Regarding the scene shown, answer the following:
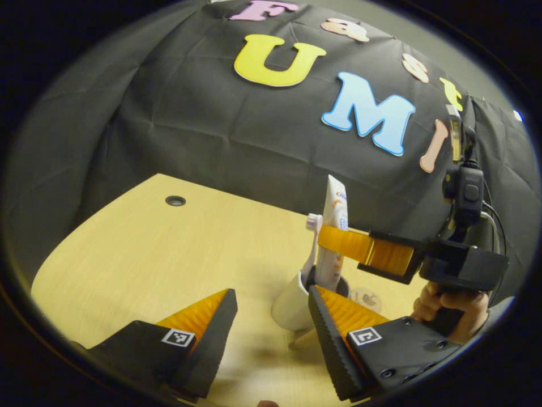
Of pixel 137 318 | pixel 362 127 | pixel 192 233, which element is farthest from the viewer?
pixel 362 127

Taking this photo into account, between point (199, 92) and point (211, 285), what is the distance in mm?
701

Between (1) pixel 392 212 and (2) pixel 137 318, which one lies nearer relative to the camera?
(2) pixel 137 318

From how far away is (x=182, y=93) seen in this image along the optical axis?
0.51 meters

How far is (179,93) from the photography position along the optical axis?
50.7cm

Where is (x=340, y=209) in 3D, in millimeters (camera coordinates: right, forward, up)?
(83, 206, -8)

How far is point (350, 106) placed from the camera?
0.54 m

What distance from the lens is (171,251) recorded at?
0.32 m

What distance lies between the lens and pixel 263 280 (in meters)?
0.34

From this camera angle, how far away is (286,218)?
0.61 meters

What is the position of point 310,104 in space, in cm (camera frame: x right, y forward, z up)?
(14.2, 55.4, 40.6)

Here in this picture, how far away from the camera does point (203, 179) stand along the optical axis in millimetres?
684

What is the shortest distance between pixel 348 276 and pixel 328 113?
610mm

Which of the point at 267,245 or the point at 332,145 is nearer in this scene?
the point at 267,245

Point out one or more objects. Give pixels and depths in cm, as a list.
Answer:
- cup (293, 296): 21.8 cm
- pale wooden desktop (160, 254): 30.4 cm

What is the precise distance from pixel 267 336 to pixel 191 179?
66.4 cm

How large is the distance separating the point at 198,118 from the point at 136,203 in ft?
1.33

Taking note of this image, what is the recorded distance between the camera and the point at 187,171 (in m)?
0.66
